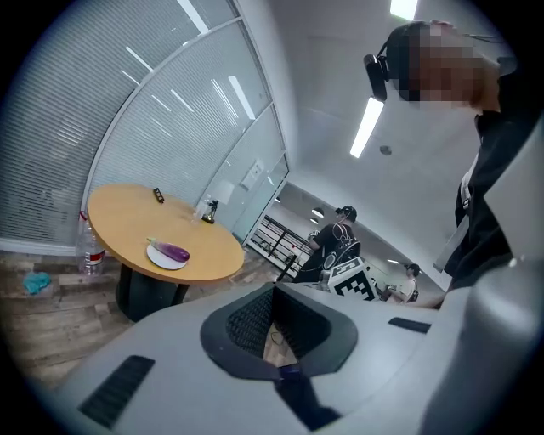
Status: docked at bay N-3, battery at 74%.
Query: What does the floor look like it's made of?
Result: It looks like wood or wood-effect planks.
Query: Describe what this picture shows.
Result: A fisheye view of an indoor room shows a round table with a plate and other items on it, a glass partition with blinds, and people wearing headgear, with part of a grey device in the foreground.
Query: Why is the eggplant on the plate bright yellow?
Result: It isn't yellow; the eggplant is purple.
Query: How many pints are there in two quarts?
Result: Four pints
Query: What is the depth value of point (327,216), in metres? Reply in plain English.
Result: I'd estimate 4.06 m.
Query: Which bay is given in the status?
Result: N-3
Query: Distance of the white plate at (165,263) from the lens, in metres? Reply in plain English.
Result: Maybe 0.35 m.
